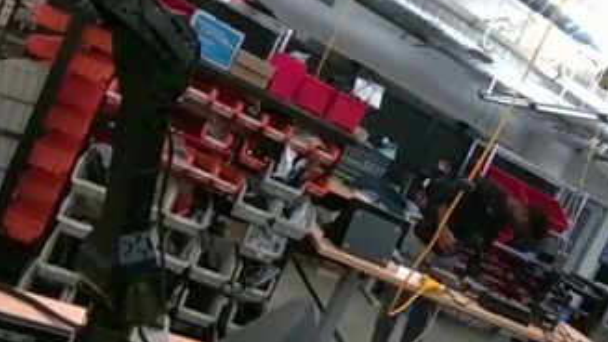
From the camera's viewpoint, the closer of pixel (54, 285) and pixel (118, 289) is pixel (118, 289).
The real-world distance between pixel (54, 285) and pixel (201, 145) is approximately 0.68 m.
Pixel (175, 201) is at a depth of 2.23 m.
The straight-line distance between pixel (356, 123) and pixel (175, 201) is 0.73 m.
